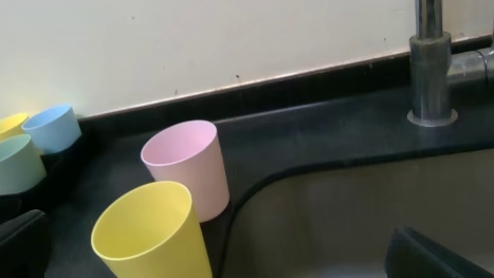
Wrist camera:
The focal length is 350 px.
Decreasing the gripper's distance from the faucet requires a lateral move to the right.
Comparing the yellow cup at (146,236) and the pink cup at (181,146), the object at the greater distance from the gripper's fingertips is the pink cup.
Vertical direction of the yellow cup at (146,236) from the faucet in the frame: down
